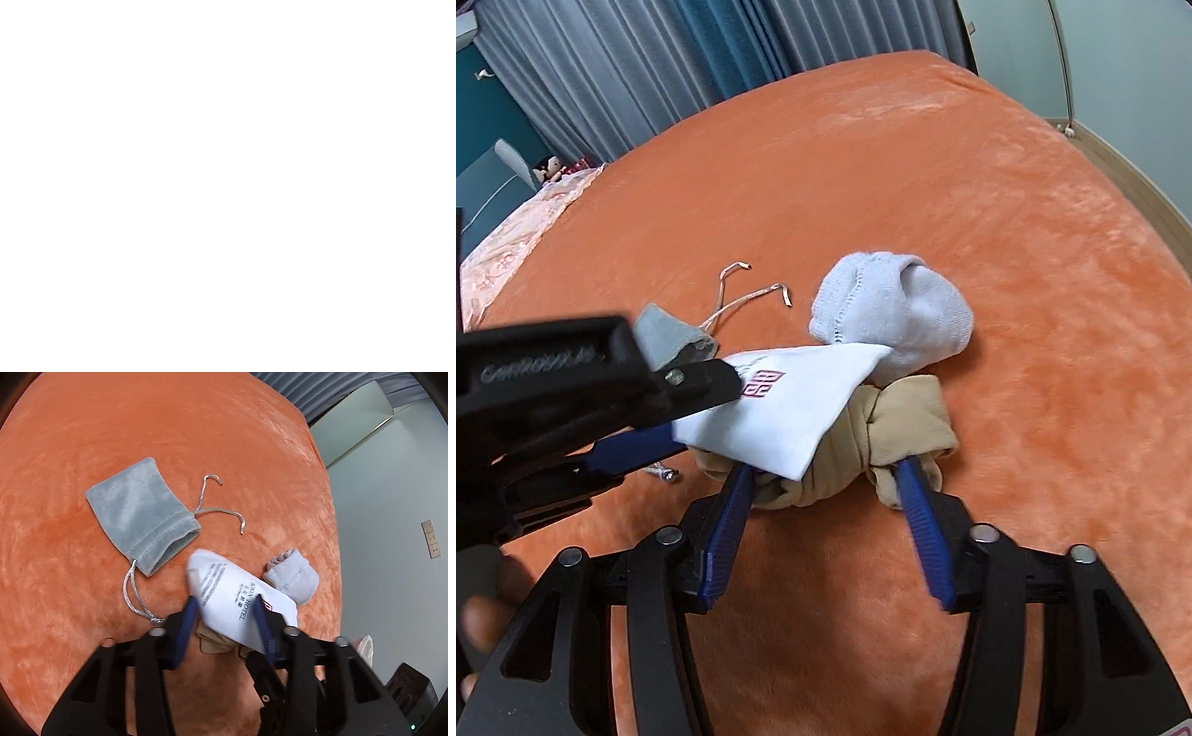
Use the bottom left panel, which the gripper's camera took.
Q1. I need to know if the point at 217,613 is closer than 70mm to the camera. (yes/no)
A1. No.

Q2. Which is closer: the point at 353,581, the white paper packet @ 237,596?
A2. The white paper packet @ 237,596.

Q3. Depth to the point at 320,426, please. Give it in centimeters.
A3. About 115.1cm.

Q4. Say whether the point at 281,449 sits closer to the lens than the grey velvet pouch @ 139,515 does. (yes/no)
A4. No.

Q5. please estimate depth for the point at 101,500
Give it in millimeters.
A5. About 114mm.

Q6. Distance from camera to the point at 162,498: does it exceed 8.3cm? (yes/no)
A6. Yes.

